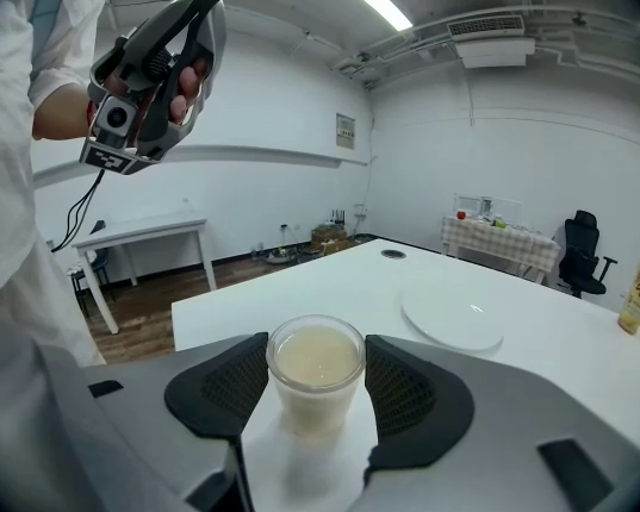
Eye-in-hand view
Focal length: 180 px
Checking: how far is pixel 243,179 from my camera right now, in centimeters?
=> 204.1 centimeters
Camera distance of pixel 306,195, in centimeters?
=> 268.0 centimeters
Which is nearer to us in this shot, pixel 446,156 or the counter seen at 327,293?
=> The counter seen at 327,293
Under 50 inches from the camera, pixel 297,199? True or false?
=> False
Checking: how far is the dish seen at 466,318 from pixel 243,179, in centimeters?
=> 241.2 centimeters
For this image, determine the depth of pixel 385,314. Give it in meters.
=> 0.261 meters
